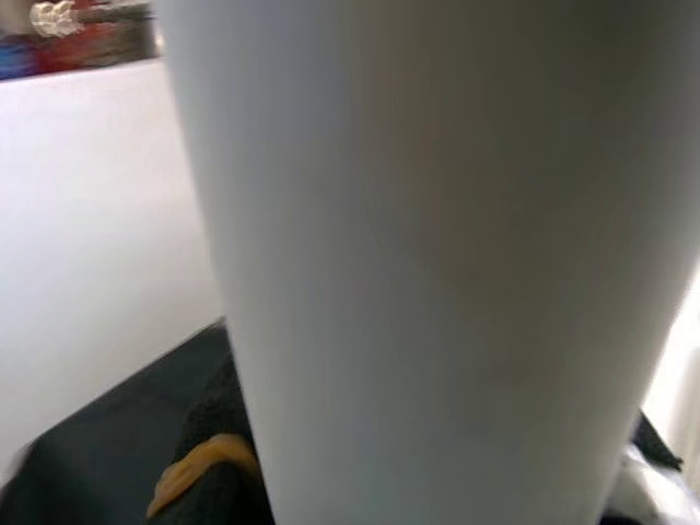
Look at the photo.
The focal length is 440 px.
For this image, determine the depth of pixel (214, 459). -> Around 2.4 in.
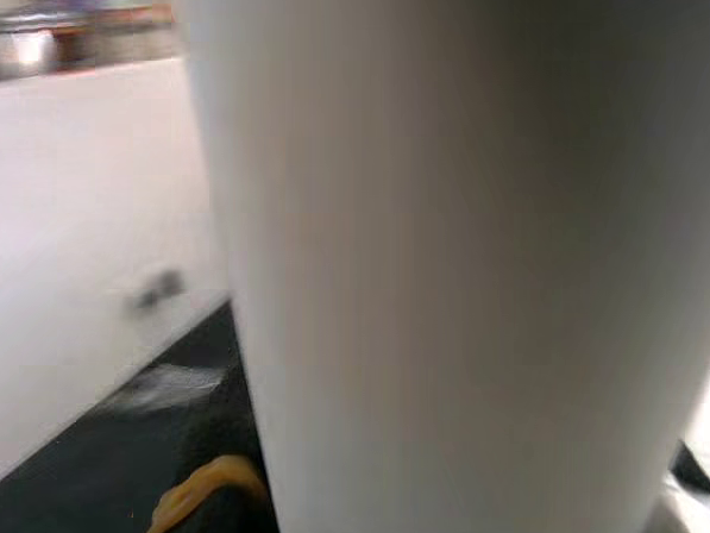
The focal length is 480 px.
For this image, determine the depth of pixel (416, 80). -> Around 1.5 in.
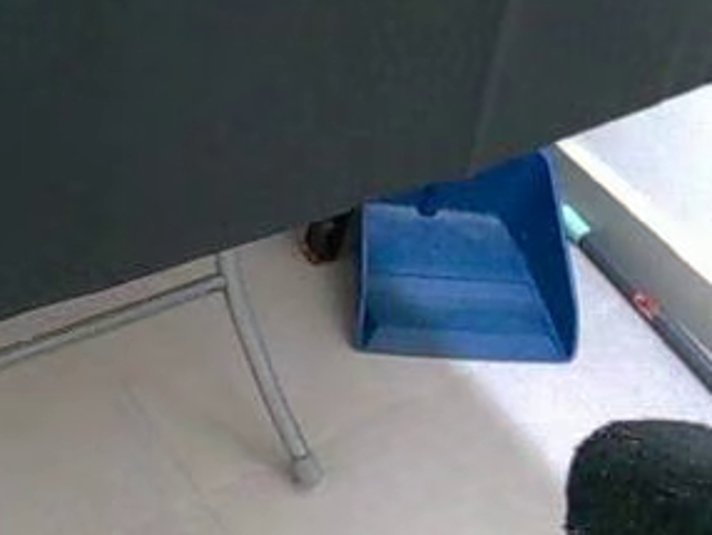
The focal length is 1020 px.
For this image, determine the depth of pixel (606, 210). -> Around 48.4 in.
